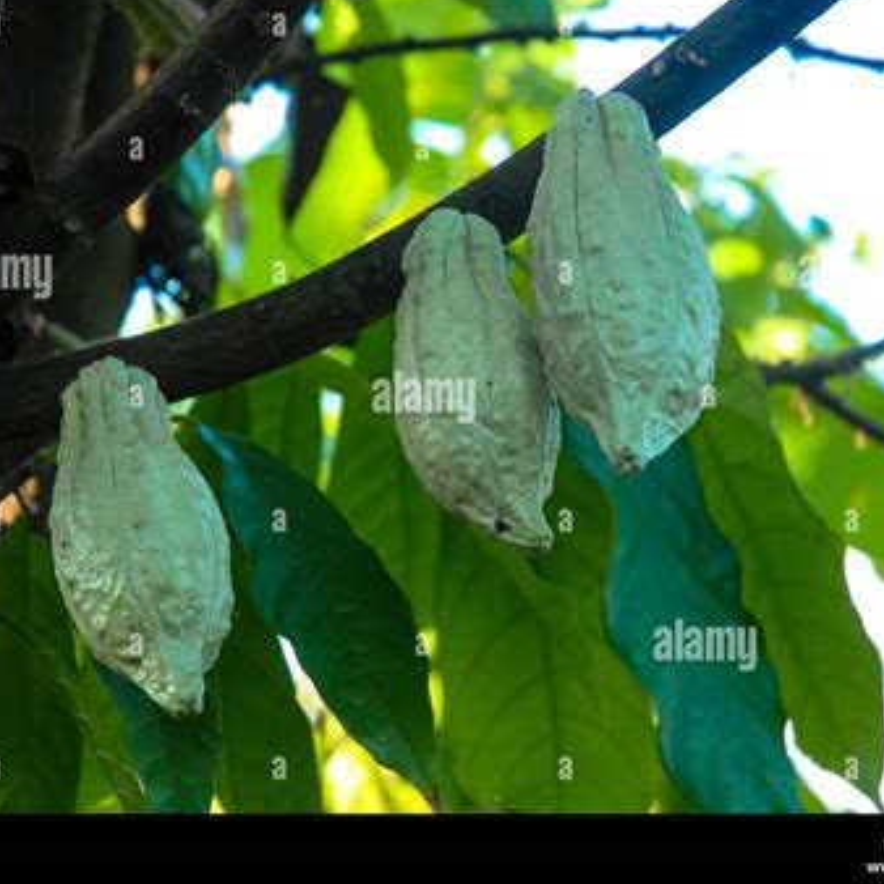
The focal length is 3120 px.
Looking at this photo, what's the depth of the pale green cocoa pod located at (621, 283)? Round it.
119 cm
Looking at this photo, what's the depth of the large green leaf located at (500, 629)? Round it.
166 cm
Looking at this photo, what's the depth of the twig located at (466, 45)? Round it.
206 cm
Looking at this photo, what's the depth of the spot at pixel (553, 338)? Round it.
120 cm
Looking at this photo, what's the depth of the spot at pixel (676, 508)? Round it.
156 cm
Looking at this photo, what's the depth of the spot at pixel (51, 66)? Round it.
172 cm
